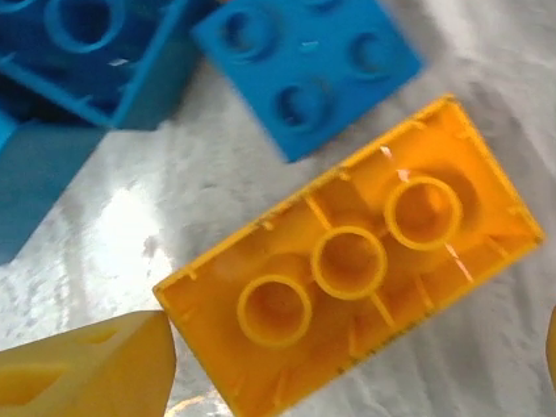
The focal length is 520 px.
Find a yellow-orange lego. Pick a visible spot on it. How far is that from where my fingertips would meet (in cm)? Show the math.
Where the fingertips would meet: at (361, 333), depth ≈ 9.3 cm
Yellow-orange lego: at (419, 217), depth ≈ 9.6 cm
Ahead = object depth - fingertip depth = 9.6 - 9.3 = 0.3 cm
Right of the fingertips ≈ 1.1 cm
Down from the fingertips ≈ -2.1 cm
Straight-line distance = √(ahead² + right² + down²) = √(0.3² + 1.1² + (-2.1)²) = 2.4 cm
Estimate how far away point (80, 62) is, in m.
0.10
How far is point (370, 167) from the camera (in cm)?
9.8
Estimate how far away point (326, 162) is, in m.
0.11
